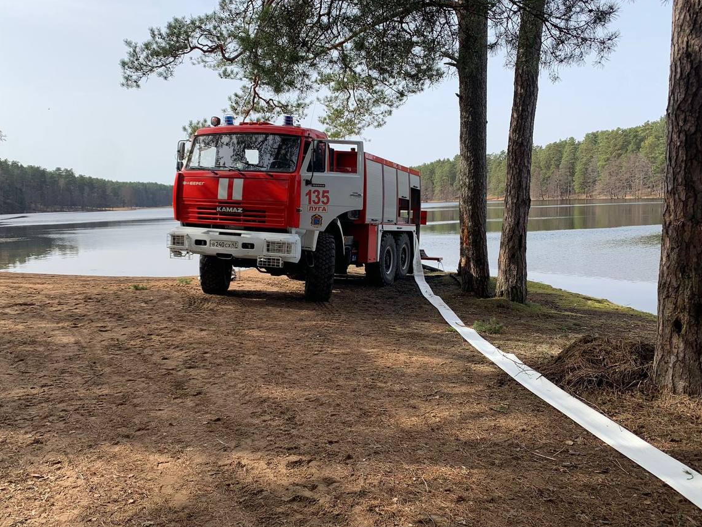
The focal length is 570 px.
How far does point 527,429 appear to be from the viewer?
3.94 m

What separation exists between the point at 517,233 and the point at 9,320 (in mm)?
7572

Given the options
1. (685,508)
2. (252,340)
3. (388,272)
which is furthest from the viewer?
(388,272)

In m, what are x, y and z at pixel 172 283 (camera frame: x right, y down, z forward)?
(-3.61, 0.41, 11.51)

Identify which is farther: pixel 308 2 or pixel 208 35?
pixel 208 35

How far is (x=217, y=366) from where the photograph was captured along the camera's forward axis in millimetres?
5444

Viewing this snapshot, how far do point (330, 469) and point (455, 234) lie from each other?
30.8 m

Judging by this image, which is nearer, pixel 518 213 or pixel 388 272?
pixel 518 213

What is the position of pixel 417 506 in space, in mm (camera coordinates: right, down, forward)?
(336, 1225, 2852)

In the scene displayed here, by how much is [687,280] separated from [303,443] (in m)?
2.99

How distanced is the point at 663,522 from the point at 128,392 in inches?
149

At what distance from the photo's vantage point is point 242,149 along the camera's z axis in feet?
29.1

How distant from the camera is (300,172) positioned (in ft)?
28.4

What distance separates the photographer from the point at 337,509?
282 centimetres

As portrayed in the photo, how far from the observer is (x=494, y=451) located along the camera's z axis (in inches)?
140

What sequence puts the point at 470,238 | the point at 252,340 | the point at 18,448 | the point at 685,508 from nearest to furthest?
the point at 685,508 → the point at 18,448 → the point at 252,340 → the point at 470,238

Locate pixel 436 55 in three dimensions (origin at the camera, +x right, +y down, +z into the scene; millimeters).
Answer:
(1395, -3396, 9278)

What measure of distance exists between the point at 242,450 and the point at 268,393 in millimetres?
1154

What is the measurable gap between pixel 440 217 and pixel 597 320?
5052 cm

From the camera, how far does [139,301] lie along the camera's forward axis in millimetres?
8925

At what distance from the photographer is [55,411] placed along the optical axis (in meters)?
4.08

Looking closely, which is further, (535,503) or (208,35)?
(208,35)

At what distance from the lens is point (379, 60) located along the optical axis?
30.4ft
